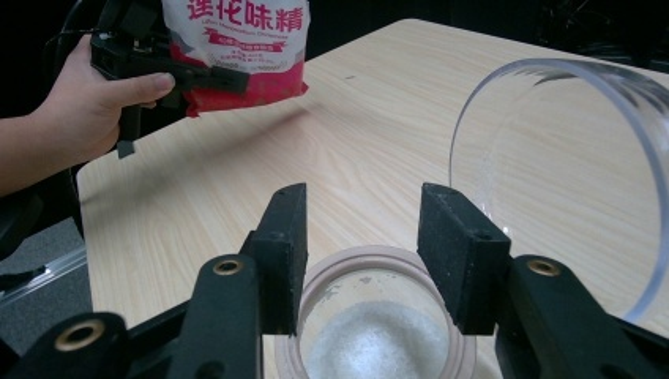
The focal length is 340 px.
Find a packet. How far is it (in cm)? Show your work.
Location: (242, 35)
Edges: (172, 58), (303, 58)
Size in pixels = 303 - 172 = 131 px
True size ~ 12.7 cm
Distance from the camera = focal length * true size / size in pixels = 340 * 12.7 / 131 = 33.0 cm
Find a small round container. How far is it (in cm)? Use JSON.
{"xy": [377, 332], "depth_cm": 15.6}
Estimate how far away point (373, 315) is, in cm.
16.0
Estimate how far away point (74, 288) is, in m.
1.15
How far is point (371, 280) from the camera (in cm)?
16.4
